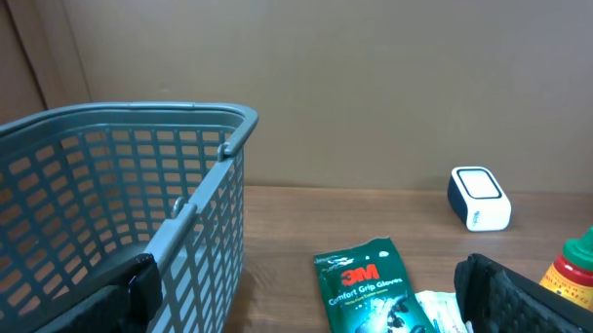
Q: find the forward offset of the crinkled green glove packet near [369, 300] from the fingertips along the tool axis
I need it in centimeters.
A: 23.9
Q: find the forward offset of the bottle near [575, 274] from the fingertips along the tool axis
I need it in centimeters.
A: 17.7
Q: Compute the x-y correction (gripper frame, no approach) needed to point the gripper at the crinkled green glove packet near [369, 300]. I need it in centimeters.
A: right: 7.9 and down: 30.2
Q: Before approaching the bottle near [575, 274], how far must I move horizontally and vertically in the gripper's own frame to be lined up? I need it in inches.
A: right: 11.1 and down: 7.4
